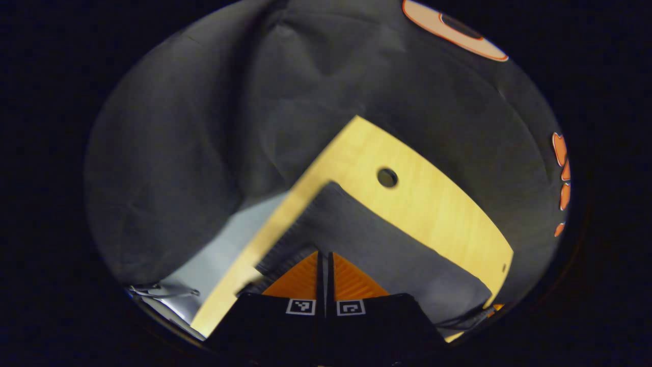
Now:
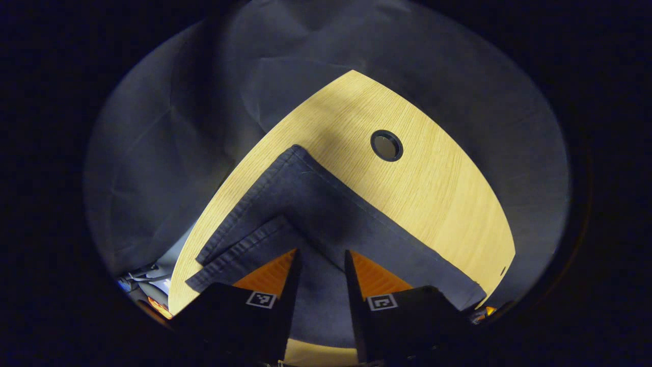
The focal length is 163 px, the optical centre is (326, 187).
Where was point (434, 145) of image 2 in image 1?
[421, 173]
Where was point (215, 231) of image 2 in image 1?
[271, 242]
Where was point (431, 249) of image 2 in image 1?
[428, 248]
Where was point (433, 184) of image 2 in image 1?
[423, 201]
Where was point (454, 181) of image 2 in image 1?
[438, 198]
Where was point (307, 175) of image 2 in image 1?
[339, 200]
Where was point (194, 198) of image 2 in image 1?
[204, 224]
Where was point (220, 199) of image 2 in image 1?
[274, 218]
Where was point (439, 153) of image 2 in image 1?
[425, 178]
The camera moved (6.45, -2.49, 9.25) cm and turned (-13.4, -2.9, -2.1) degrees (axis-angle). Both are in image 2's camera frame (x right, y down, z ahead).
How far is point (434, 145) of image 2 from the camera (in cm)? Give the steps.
Same point in image 1: (421, 173)
Lens distortion: too large to triangulate
Depth ≈ 26.1 cm
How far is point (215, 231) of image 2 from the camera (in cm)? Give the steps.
Same point in image 1: (271, 242)
Lens distortion: too large to triangulate
Depth ≈ 17.0 cm
